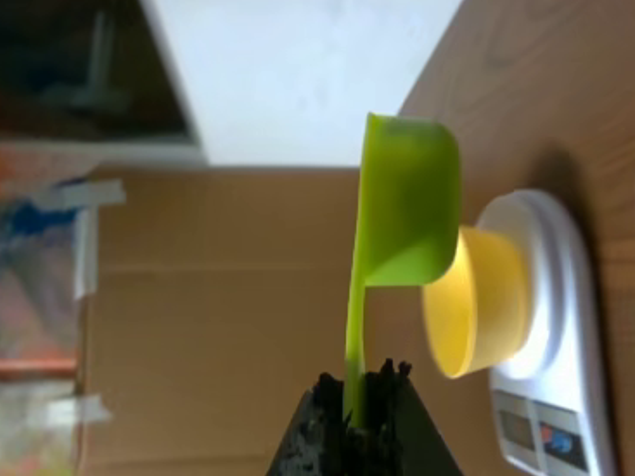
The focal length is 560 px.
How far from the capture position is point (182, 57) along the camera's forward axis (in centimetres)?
77.5

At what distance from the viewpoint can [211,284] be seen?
119.6cm

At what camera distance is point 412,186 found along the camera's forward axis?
4.98 inches

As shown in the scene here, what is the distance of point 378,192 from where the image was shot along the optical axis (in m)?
0.13

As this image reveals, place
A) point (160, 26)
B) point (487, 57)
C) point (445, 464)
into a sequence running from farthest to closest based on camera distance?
point (160, 26) > point (487, 57) > point (445, 464)

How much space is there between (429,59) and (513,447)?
1.652ft

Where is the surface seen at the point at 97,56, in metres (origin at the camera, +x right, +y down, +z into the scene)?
(-0.412, -0.343, 1.064)

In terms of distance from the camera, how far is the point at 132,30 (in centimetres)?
103.5

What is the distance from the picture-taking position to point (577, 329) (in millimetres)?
358

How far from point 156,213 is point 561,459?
0.99m

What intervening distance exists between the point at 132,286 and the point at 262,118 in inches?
18.65

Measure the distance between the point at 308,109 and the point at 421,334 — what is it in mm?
412

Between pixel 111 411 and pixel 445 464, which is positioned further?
pixel 111 411

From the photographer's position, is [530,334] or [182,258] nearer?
[530,334]

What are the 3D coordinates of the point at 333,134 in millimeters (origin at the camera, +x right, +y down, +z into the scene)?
(30, -195, 1048)

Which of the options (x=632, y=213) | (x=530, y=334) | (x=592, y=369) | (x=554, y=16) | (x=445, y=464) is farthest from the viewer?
(x=554, y=16)

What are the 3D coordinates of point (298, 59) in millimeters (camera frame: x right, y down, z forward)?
(-25, -246, 770)

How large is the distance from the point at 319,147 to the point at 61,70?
51.0cm

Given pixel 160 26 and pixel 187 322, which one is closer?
pixel 160 26

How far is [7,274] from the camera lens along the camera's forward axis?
1.19 metres

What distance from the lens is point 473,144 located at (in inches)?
23.50

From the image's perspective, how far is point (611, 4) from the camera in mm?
348

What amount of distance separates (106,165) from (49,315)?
334 millimetres
